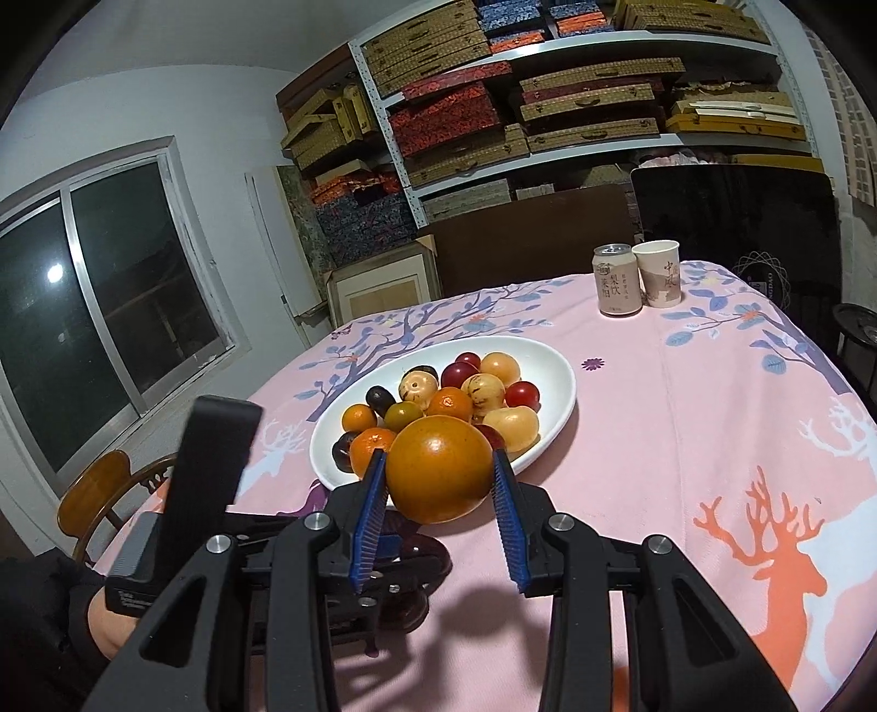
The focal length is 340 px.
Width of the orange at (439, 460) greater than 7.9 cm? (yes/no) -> no
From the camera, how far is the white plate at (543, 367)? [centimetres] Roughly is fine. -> Around 33 cm.
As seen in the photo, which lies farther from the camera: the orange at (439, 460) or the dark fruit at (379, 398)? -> The dark fruit is the farther one.
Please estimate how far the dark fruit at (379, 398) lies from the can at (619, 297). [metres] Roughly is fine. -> Approximately 0.33 m.
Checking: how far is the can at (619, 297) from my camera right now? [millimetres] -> About 397 mm.
